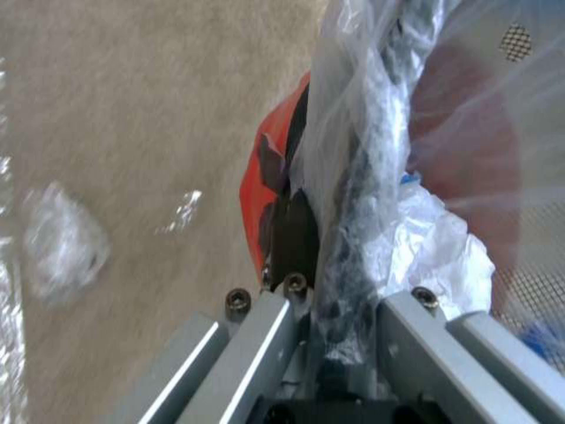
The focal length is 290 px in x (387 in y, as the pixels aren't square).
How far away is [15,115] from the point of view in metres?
0.40

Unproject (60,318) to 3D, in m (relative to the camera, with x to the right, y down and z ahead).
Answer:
(-0.298, 0.108, 0.384)

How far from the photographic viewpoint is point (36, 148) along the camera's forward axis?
0.40 metres

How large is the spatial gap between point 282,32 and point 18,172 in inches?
19.10

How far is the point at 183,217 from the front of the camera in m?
0.47

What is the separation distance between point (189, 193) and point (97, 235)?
141 mm

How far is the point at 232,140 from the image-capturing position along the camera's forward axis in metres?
0.53

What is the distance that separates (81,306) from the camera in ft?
1.30

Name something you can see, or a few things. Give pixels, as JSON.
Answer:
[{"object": "clear plastic scrap", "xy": [62, 247]}]

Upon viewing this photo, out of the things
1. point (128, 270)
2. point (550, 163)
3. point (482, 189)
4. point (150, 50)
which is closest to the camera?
point (550, 163)

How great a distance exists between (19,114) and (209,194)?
10.79 inches

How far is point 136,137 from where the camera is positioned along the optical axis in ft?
1.50

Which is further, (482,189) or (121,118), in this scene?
(121,118)

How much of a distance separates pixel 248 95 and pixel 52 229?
1.151ft

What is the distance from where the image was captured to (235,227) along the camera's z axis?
0.50 metres

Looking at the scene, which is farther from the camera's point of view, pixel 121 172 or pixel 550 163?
pixel 121 172

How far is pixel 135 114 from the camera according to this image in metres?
0.46

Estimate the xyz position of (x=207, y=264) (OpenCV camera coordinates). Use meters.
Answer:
(-0.121, 0.064, 0.472)
